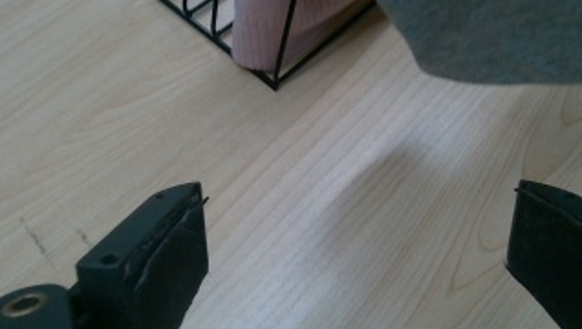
Is the pink cloth located at (x=262, y=13) farther from the camera than the spot at pixel (x=57, y=24), or is it the other way around?
=> the spot at pixel (x=57, y=24)
Is the spot at pixel (x=33, y=282) farther from the camera than the spot at pixel (x=352, y=44), or is it the other way around?
=> the spot at pixel (x=352, y=44)
Is the spot at pixel (x=125, y=39) farther from the camera than the spot at pixel (x=136, y=291), or is it the other way around?
=> the spot at pixel (x=125, y=39)
What's the z-distance of the spot at pixel (x=15, y=152) from the camera in centimeters? Round it.
=> roughly 26 cm
Tell me the distance between the camera and the spot at pixel (x=222, y=196). Report lengths in centimeters. Round it.
=> roughly 23 cm
Measure the spot at pixel (x=33, y=282) to the pink cloth located at (x=262, y=13), straight line. Report lengths in centimeters. Round it.
=> roughly 19 cm
